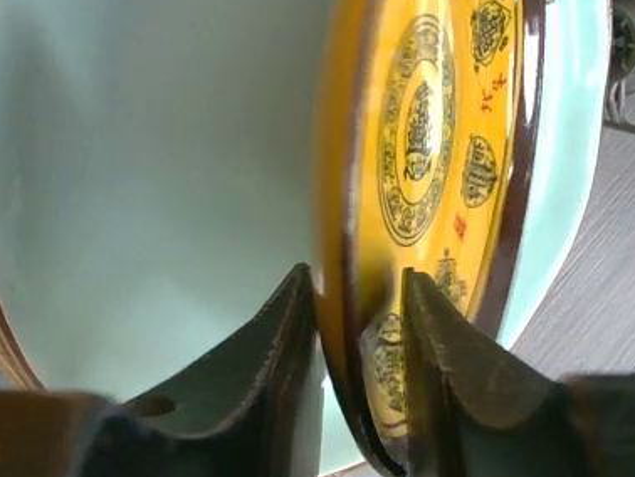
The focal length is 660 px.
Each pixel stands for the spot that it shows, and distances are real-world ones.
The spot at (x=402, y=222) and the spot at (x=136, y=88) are 62 millimeters apart.
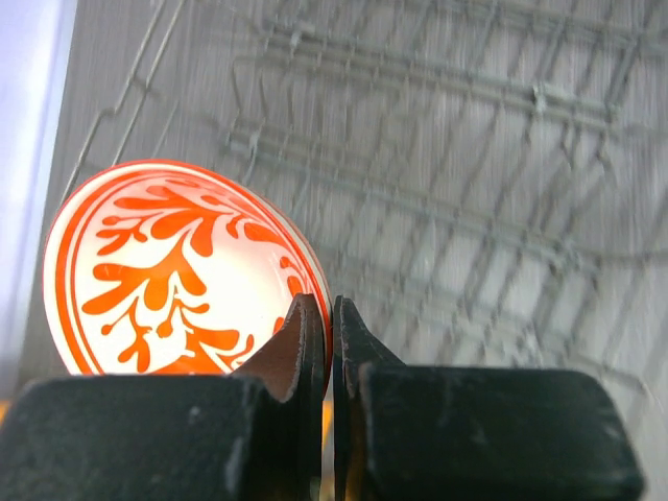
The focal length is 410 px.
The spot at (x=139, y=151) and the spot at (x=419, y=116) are 288 millimeters apart.
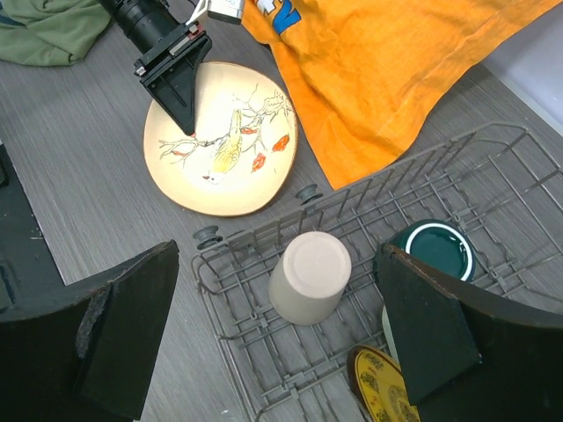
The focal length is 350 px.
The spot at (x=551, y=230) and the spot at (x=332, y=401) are 366 millimeters apart.
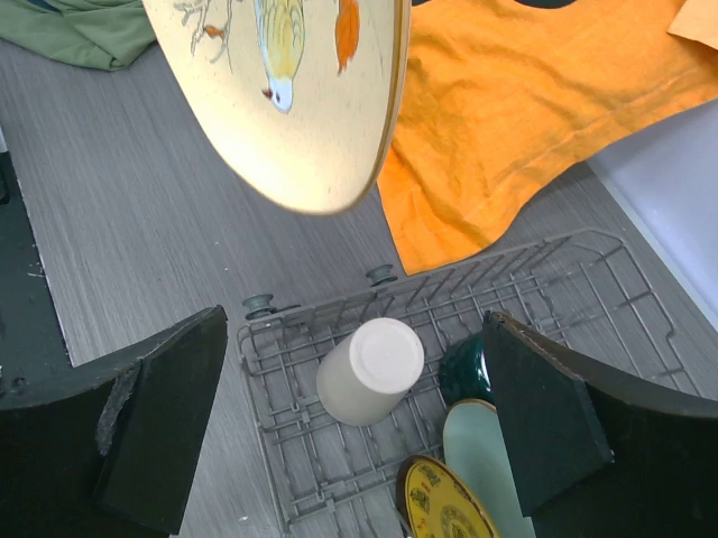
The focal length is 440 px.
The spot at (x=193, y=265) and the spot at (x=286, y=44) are 345 millimeters apart.
